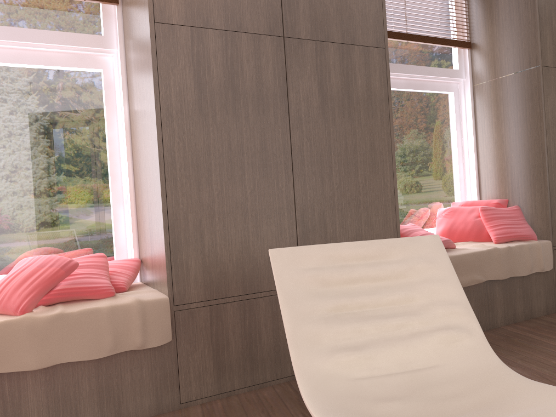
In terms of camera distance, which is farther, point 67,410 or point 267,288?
point 267,288

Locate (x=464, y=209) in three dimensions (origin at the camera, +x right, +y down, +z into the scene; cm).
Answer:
(145, 0, 380)

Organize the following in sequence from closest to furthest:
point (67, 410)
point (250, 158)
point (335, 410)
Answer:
point (335, 410) → point (67, 410) → point (250, 158)

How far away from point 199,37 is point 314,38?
66 centimetres

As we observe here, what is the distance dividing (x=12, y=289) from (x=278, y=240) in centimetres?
123

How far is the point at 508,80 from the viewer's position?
3.77m

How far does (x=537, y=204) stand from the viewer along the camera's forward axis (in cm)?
361

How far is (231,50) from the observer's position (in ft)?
7.94

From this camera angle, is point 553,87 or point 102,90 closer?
point 102,90

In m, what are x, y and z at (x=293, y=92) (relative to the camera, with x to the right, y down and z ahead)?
(0.08, -0.62, 2.58)

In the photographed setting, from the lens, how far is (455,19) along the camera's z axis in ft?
13.3

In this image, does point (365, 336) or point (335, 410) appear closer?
point (335, 410)

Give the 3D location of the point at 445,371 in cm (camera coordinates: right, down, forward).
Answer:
(55, 54, 160)

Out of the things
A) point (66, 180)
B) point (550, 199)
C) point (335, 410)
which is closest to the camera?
point (335, 410)

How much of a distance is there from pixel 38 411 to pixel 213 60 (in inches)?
68.4

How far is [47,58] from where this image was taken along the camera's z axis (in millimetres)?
2676

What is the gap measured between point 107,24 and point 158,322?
5.63 ft

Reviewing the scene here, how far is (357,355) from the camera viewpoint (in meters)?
1.58

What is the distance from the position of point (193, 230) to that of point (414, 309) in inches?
42.7

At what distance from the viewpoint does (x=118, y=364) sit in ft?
7.01

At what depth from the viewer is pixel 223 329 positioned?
2365 millimetres

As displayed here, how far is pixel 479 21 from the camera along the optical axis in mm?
3963

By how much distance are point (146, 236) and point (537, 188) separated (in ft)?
9.29
